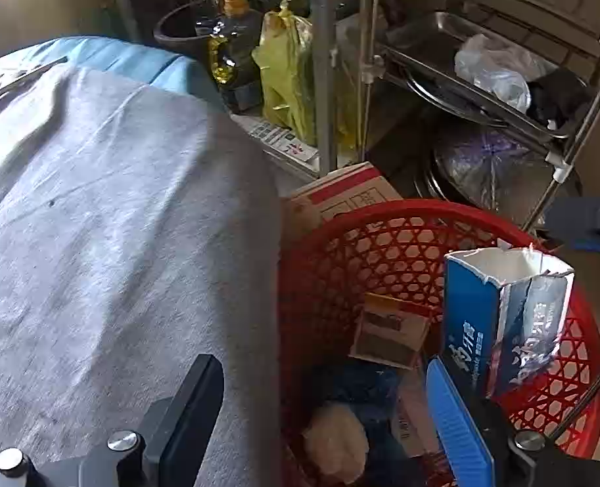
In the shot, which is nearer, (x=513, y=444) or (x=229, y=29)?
(x=513, y=444)

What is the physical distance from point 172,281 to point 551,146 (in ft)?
1.58

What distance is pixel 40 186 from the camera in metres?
0.26

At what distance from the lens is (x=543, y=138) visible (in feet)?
1.39

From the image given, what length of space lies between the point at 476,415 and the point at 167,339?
14.4 centimetres

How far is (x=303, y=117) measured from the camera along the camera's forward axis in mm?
741

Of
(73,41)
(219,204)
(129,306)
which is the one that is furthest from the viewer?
(73,41)

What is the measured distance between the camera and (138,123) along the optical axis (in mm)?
264

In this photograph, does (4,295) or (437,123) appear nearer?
(4,295)

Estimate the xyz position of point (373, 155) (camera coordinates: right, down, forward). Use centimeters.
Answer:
(16.4, -19.8, 88.5)

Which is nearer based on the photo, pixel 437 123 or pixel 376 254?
pixel 376 254

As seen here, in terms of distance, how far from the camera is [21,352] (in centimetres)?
18.6

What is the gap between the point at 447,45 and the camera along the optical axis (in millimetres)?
569

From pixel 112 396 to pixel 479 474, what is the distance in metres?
0.16

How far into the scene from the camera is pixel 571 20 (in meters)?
0.31

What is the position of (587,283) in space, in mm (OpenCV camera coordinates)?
(682, 91, 781)

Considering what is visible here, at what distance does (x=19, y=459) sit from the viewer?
62 millimetres

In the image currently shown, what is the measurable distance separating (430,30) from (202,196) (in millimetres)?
569

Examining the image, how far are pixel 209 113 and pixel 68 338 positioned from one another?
0.17 metres

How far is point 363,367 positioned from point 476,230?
13.3cm

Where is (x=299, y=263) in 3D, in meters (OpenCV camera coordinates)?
(0.000, 0.013, 0.262)

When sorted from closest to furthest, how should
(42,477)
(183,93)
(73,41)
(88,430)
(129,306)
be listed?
(42,477)
(88,430)
(129,306)
(183,93)
(73,41)

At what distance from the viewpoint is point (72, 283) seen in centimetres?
20.7
